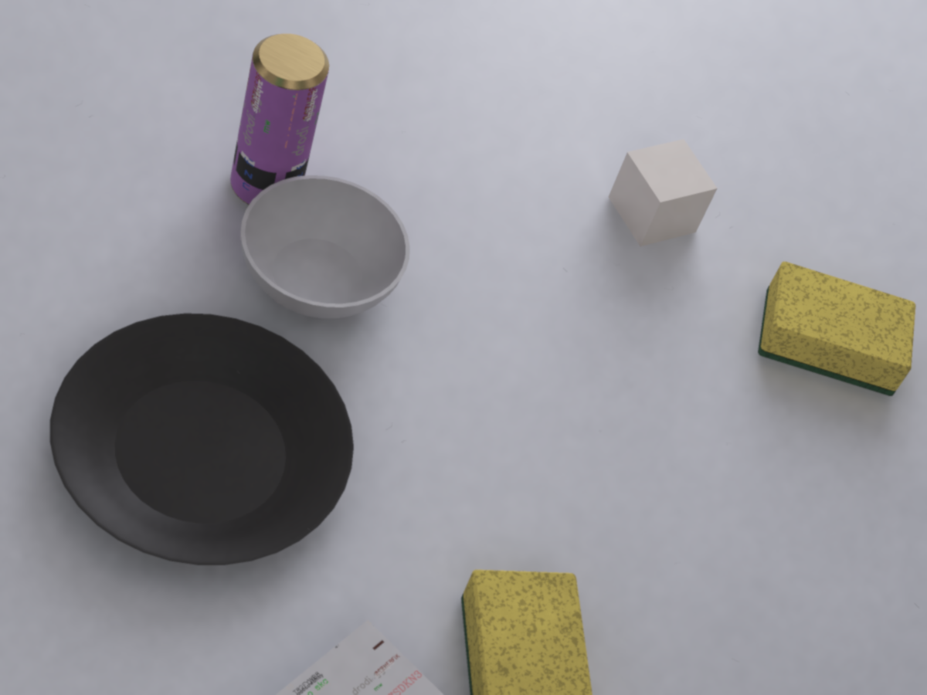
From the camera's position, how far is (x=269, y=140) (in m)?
1.304

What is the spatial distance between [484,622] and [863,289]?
0.432 meters

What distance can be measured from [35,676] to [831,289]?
645mm

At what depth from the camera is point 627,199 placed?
1.426 metres

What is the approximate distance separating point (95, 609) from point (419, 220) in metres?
0.405

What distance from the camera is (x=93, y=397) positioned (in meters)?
1.220

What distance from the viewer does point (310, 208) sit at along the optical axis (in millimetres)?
1351

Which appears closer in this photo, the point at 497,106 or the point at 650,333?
the point at 650,333

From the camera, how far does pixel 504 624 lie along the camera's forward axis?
1161 mm

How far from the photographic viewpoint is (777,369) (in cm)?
138.3

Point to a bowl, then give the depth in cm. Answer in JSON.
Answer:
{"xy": [324, 245], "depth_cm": 135.3}

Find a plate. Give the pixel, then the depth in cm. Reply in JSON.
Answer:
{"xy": [202, 439], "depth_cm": 123.1}

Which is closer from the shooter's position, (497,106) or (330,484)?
(330,484)

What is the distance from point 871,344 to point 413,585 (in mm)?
402

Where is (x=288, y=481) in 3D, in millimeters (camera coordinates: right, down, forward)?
(-114, 88, 1224)

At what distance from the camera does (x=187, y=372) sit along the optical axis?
4.126 ft

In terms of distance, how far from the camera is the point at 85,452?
1195 mm

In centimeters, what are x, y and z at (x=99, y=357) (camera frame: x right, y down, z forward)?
(-24.0, 0.7, 123.1)

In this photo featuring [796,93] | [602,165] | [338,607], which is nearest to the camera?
[338,607]
